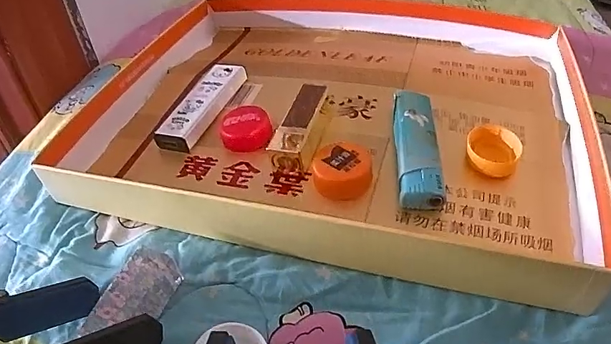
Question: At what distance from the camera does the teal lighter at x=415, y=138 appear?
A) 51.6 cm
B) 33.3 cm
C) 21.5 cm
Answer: C

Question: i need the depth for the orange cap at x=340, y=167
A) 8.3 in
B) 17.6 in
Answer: A

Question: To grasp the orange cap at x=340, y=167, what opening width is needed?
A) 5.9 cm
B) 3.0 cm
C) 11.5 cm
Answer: B

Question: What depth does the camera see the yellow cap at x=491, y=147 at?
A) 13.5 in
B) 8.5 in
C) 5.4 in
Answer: B

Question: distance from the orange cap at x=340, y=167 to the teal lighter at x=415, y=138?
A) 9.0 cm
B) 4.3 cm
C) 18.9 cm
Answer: B

